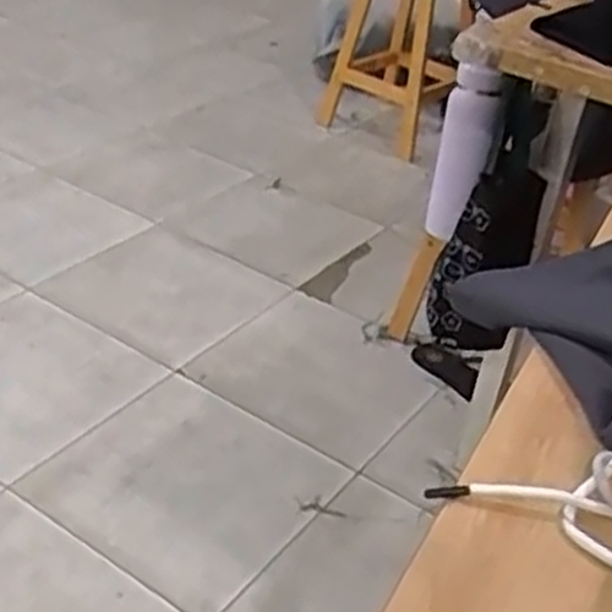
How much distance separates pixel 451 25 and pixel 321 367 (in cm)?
133.7

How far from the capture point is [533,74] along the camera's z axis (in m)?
1.034

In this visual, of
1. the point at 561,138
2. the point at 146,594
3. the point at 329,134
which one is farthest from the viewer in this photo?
the point at 329,134

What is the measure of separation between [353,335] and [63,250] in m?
0.684

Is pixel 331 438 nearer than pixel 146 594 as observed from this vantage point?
No

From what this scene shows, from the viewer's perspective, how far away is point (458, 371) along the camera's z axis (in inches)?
73.33

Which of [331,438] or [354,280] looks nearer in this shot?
[331,438]

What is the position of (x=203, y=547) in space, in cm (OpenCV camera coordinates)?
(-15.4, 36.2, 144.2)

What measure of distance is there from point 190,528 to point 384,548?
1.000ft

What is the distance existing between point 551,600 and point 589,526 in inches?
2.13

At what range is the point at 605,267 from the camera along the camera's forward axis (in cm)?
72.6

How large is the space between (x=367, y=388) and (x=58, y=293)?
669 mm

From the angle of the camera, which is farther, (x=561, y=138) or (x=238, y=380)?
(x=238, y=380)

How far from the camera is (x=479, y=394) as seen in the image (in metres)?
1.807

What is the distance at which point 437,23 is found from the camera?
9.224ft

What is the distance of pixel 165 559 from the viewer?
1408 millimetres

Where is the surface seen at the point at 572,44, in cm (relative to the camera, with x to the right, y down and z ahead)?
(30.3, -29.8, 107.5)

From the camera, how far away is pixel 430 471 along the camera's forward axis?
5.392 ft

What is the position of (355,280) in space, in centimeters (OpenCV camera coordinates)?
(11.0, -5.7, 211.5)

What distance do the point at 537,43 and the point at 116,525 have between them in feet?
3.044

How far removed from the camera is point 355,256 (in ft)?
7.326

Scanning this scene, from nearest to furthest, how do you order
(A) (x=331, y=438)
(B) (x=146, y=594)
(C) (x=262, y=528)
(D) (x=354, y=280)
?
(B) (x=146, y=594) → (C) (x=262, y=528) → (A) (x=331, y=438) → (D) (x=354, y=280)

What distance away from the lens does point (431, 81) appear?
2.878 metres
